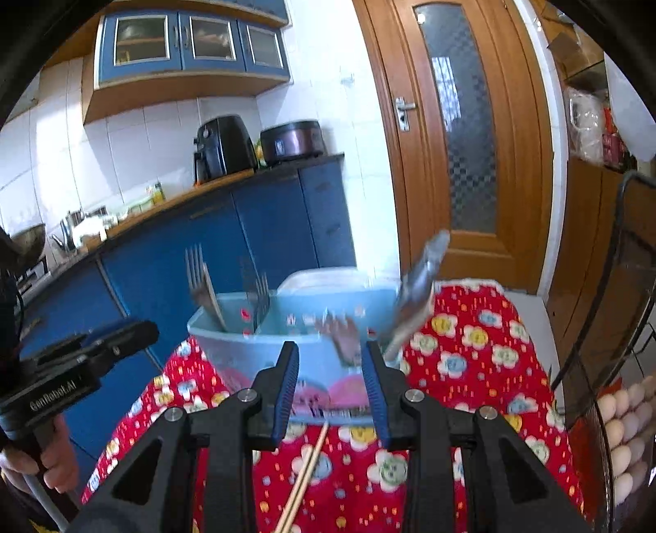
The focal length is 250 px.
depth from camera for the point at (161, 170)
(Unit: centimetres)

About 89.2 cm.

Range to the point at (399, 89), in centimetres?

About 92.9 cm.

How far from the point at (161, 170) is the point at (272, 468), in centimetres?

About 123.1 cm.

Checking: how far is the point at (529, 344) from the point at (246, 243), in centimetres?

About 82.6 cm.

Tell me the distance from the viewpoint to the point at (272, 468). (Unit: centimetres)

About 19.9 cm.

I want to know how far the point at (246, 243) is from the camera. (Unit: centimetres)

About 82.4 cm.

